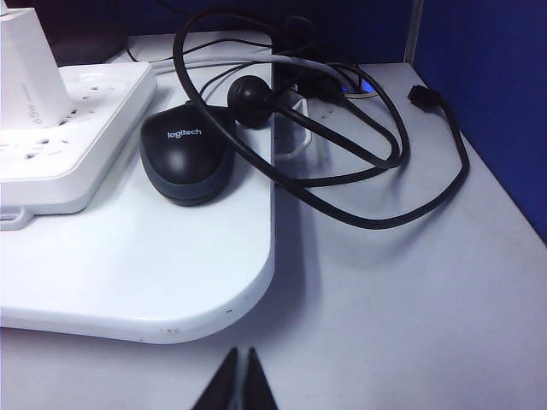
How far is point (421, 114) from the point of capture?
1.502 feet

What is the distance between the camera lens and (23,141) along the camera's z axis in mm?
252

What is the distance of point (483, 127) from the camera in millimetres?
376

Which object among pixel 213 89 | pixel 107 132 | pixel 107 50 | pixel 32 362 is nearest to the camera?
pixel 32 362

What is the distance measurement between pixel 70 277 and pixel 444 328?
21.2cm

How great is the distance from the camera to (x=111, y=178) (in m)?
0.266

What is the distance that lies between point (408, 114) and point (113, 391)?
0.404m

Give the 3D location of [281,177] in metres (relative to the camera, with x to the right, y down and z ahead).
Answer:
(0.002, -0.016, 0.240)

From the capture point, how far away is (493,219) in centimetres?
31.0

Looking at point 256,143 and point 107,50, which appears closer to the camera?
point 256,143

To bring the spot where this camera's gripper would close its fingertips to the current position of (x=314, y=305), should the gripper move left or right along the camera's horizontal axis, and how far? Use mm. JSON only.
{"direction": "right", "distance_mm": 31}

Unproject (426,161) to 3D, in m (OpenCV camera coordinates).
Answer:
(0.144, -0.041, 0.381)

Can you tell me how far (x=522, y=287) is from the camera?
25.8 centimetres

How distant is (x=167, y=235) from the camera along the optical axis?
21.9 cm

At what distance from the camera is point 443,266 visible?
27.3 cm

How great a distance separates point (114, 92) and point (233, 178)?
13.0cm

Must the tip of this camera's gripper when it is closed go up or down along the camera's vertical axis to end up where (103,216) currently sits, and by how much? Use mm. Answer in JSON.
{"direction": "up", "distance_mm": 29}

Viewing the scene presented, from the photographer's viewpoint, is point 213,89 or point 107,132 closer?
point 107,132

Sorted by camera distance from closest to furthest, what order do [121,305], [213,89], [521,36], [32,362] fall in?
[121,305]
[32,362]
[521,36]
[213,89]

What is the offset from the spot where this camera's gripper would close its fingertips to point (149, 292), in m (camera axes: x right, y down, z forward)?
(-0.053, 0.006, 0.092)

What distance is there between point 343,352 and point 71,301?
145 millimetres

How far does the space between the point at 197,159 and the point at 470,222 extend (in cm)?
21.8

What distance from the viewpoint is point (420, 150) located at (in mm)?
397

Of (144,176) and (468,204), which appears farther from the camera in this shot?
(468,204)

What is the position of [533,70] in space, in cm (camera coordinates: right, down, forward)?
(19.4, -10.1, 29.5)

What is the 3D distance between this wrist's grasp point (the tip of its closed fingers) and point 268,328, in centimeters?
14.3

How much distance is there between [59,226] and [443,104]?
410 mm
